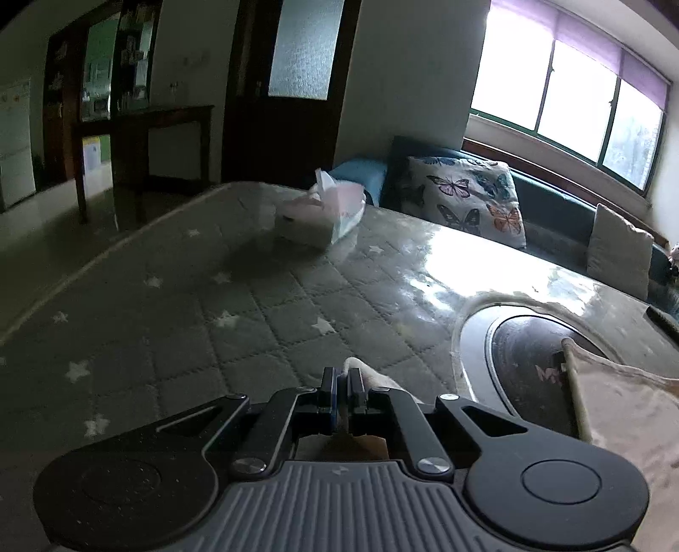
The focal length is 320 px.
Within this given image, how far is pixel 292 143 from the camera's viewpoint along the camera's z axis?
2055 mm

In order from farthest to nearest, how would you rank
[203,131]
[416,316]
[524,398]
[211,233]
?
[203,131]
[211,233]
[416,316]
[524,398]

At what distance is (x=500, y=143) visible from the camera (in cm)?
207.6

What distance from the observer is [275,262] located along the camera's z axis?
0.38 m

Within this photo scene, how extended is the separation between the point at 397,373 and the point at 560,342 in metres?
0.25

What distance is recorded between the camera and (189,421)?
0.254ft

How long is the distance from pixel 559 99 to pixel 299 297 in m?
2.95

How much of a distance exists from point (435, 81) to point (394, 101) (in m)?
0.30

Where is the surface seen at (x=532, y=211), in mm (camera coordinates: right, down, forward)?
(1170, -539, 1631)

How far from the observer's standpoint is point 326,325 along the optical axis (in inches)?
11.79

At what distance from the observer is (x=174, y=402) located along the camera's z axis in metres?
0.20

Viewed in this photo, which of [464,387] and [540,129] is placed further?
[540,129]

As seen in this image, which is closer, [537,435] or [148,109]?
[537,435]

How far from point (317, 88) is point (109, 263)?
229.3 centimetres

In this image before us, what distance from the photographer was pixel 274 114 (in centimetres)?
199.5

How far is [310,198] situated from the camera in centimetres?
40.1

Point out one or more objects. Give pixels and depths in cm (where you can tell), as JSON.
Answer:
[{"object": "tissue box", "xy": [318, 217], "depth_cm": 39.4}, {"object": "cream garment", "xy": [624, 408]}]

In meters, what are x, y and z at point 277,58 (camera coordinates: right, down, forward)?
(-0.503, -1.871, 1.897)
